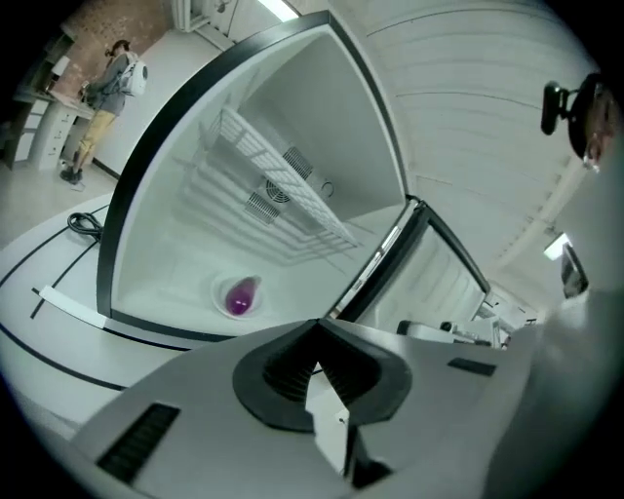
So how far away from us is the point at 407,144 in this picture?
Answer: Roughly 159.3cm.
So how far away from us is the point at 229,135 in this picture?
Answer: Roughly 17.9cm.
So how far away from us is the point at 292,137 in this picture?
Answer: Roughly 30.1cm.
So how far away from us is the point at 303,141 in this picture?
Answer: Roughly 30.7cm.
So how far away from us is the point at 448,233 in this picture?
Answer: Roughly 30.3cm.
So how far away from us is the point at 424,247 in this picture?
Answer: Roughly 30.4cm.
